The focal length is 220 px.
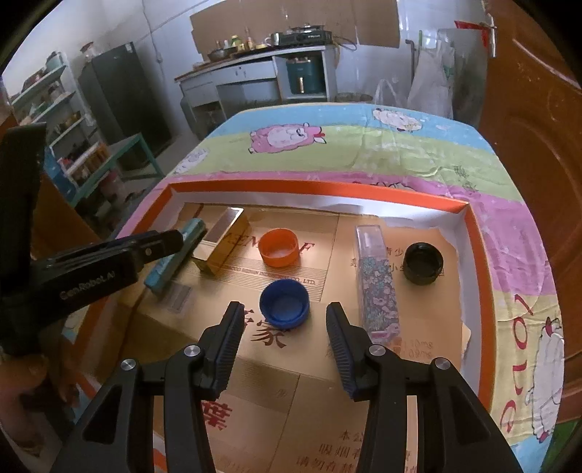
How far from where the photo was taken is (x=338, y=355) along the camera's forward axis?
3.55 inches

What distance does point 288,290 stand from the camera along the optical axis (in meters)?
0.140

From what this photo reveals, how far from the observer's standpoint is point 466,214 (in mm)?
135

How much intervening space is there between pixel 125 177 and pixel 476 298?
260.1cm

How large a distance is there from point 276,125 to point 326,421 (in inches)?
15.68

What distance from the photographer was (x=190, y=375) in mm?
64

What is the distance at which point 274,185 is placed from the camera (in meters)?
0.188

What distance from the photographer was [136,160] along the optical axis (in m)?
1.900

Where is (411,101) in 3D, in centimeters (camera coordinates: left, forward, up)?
(-72.0, 94.8, 85.9)

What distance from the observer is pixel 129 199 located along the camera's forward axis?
1396mm

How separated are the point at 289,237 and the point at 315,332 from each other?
0.073 metres

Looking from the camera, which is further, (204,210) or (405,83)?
(405,83)

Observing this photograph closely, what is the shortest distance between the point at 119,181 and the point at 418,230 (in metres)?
2.104

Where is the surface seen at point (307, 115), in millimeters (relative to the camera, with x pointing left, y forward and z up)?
(-36, 355, 242)

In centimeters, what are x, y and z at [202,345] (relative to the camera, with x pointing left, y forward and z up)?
(3.5, 8.2, -4.0)

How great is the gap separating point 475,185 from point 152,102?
2.879 meters

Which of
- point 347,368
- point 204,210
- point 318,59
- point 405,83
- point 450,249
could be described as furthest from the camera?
point 405,83

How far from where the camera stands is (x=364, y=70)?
4.075 ft

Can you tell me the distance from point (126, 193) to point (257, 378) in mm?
2010

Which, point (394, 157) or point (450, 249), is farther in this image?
point (394, 157)

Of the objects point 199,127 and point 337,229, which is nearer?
point 337,229

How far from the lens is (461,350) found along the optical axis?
101mm

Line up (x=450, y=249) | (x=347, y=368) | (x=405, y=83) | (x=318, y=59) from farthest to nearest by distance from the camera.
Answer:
1. (x=405, y=83)
2. (x=318, y=59)
3. (x=450, y=249)
4. (x=347, y=368)
